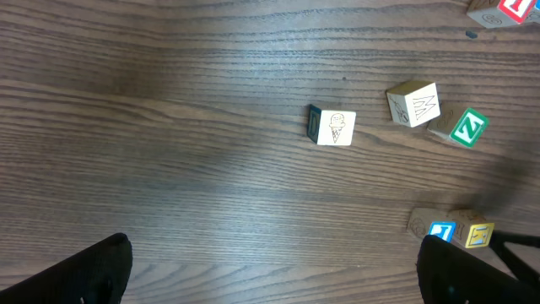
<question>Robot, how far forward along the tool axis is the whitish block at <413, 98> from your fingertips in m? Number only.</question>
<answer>0.155</answer>
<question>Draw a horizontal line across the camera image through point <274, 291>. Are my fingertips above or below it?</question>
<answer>above</answer>
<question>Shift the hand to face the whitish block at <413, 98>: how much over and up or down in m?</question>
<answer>right by 0.121 / up by 0.012</answer>
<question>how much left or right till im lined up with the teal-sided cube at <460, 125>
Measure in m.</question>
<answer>right by 0.172</answer>
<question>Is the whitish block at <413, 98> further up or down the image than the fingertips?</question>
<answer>up</answer>
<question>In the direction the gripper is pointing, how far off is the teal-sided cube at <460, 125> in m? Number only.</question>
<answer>0.161</answer>
